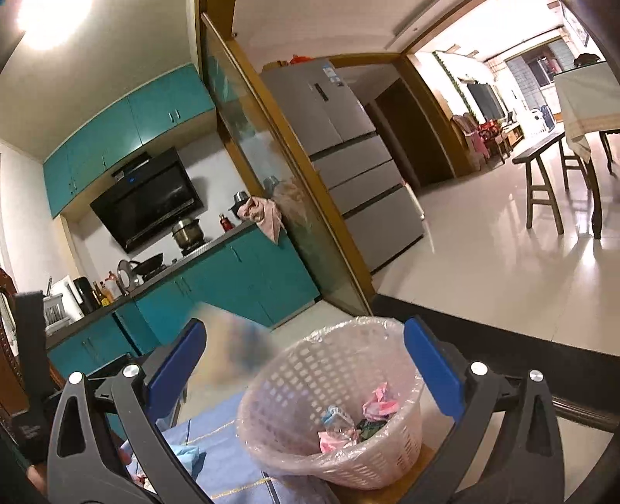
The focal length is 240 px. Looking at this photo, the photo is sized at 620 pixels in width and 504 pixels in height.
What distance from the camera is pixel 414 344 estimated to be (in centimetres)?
9.7

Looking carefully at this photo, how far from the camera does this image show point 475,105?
3.123 metres

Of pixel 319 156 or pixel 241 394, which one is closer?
pixel 241 394

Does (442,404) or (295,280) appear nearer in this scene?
(442,404)

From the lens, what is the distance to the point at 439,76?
116.57 inches

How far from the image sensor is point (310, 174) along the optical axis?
117.1 cm

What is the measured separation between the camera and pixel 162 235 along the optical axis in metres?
1.875

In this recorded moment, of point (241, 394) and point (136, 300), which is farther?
point (136, 300)

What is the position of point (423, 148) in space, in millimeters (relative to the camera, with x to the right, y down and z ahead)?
(2045, -1795, 3548)

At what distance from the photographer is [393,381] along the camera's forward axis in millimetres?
357

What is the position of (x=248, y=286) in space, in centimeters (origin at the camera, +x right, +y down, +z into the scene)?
(-41.8, 25.2, 166.1)

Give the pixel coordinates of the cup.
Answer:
(229,341)

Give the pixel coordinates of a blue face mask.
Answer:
[186, 454]

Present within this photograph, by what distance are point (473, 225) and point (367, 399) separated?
5.733ft

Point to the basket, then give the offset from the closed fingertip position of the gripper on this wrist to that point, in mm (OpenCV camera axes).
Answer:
(310, 372), offset (6, 195, 285)

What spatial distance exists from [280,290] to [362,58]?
10.839ft

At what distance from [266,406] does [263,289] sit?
1389 mm

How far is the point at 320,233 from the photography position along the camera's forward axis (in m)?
1.170

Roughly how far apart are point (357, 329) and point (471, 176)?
3700 mm

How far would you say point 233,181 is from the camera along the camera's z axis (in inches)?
82.79
